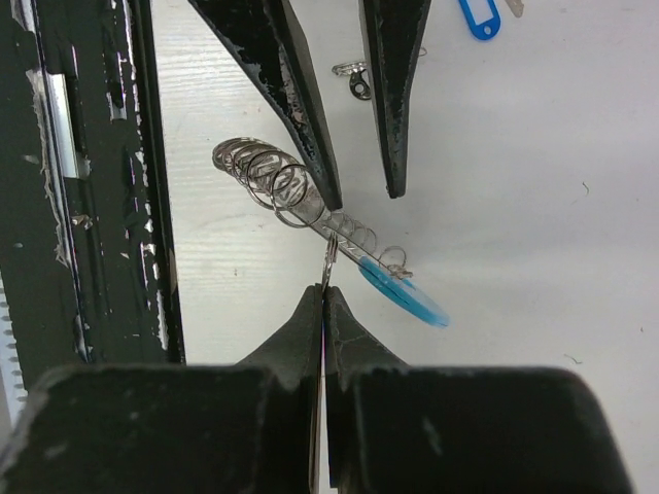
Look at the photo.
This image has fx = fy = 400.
Query: Find the depth of the surface at column 519, row 133. Say it as you would aloud.
Result: Twenty-nine centimetres.
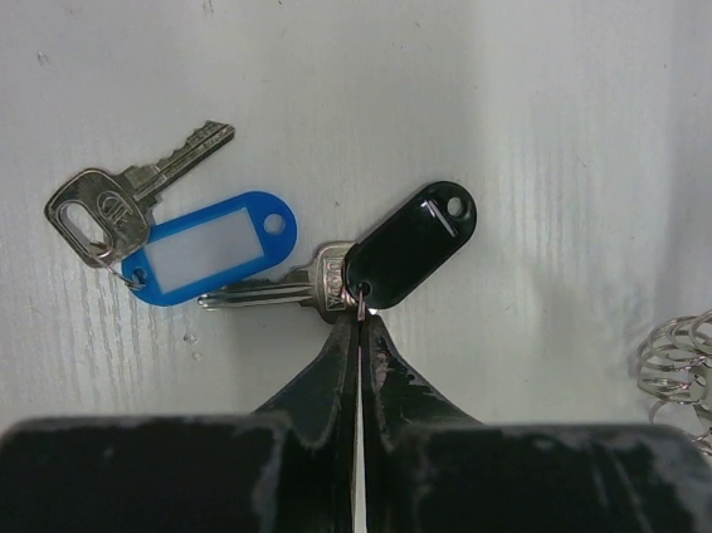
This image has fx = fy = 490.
Query: Find the depth of the surface at column 586, row 231. Say it as you would aloud.
Result: Seventeen centimetres.
